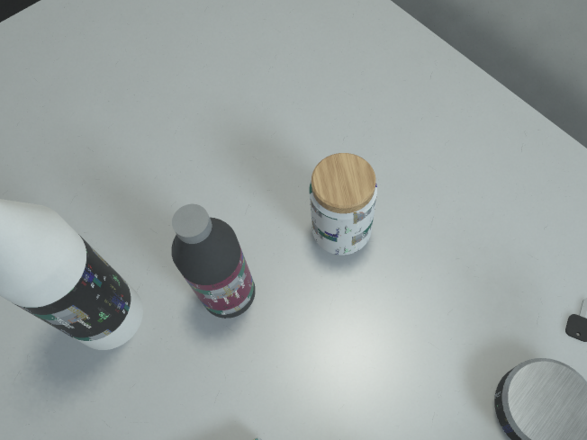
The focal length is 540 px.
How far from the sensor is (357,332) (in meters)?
0.560

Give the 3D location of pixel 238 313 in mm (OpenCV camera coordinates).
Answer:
(-59, 100, 571)

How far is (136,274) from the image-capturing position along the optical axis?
1.988 ft

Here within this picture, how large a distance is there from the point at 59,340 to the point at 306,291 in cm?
27.1

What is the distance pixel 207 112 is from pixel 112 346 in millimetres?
317

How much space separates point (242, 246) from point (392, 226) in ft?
0.566

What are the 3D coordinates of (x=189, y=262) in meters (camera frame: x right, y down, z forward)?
(-0.089, 0.036, 0.458)

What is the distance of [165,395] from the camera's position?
21.42 inches

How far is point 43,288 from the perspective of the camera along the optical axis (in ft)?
1.357

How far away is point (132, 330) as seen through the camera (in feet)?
1.864

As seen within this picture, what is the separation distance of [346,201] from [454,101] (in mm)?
275

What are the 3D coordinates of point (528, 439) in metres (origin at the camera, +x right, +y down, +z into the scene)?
(0.209, 0.195, 0.472)

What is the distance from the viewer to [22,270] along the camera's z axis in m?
0.394

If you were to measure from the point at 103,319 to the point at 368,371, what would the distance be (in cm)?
26.4

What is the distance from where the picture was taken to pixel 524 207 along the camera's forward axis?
612mm

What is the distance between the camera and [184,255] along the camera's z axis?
45.6cm

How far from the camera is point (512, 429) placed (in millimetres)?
481
